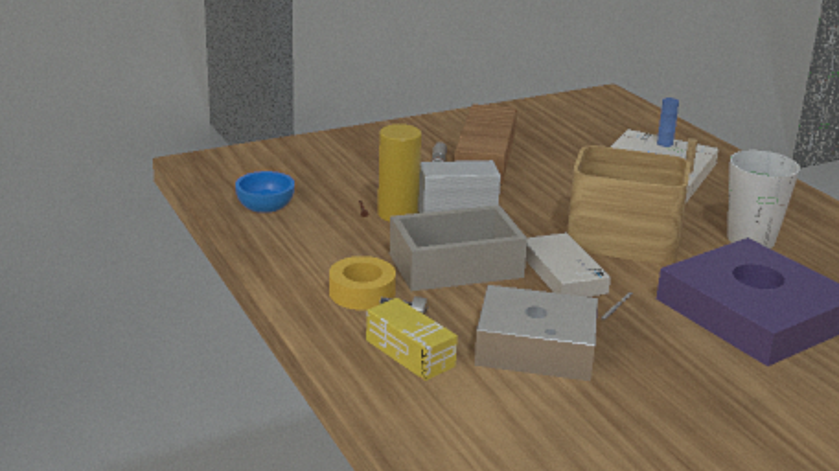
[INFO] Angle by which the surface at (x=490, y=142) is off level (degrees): 0
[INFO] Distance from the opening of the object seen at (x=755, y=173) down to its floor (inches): 3
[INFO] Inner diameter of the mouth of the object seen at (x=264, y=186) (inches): 2
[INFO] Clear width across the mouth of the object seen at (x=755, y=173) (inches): 2
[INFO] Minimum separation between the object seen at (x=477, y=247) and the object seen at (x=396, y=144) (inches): 2
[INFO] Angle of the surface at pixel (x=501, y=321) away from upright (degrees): 90
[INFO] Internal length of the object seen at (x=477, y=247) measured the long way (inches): 3
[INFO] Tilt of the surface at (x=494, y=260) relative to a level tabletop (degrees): 90
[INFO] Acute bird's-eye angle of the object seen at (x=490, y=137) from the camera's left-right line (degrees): 80
